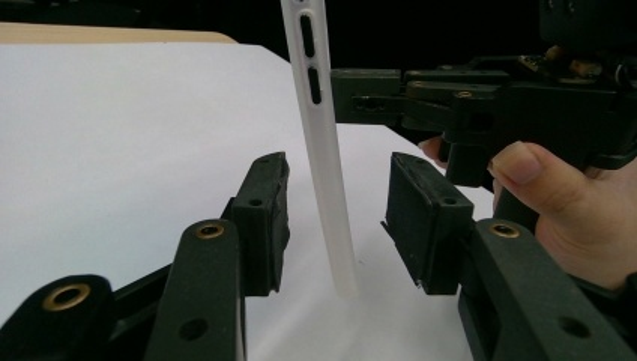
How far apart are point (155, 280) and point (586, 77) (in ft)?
0.537

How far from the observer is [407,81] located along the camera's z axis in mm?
161

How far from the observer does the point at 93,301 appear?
56mm

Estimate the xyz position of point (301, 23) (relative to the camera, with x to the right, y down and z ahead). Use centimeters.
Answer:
(-0.4, -4.5, 9.2)

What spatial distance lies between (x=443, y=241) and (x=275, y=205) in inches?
1.71

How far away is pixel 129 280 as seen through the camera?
18.4 centimetres

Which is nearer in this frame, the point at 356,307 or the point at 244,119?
the point at 356,307

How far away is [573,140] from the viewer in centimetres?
12.5

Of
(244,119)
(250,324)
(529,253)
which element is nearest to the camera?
(529,253)

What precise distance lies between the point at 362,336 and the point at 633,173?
0.553 ft

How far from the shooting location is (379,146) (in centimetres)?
44.6

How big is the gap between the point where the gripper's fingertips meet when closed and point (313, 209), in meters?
0.181

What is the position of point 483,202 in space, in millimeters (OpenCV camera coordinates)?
(223, 30, 432)

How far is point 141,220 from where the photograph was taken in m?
0.217

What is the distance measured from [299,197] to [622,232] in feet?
0.709

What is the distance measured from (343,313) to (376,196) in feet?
0.505

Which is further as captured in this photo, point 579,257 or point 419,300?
point 419,300

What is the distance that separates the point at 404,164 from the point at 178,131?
260mm

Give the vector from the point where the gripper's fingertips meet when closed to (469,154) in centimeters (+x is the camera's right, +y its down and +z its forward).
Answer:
(6.1, -1.9, 3.8)

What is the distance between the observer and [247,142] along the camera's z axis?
0.334 m

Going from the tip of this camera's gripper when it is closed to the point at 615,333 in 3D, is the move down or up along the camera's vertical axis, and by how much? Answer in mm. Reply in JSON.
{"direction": "down", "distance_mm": 16}

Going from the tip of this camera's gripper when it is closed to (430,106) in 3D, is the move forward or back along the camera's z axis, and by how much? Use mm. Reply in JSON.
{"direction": "forward", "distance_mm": 26}

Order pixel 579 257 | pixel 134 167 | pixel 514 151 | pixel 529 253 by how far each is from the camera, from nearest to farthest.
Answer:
pixel 529 253, pixel 514 151, pixel 579 257, pixel 134 167

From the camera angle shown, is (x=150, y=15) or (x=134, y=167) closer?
(x=134, y=167)

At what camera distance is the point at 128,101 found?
0.311m

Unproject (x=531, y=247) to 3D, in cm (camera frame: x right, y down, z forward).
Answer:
(4.5, 1.4, 6.8)

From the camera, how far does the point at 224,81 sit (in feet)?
1.371
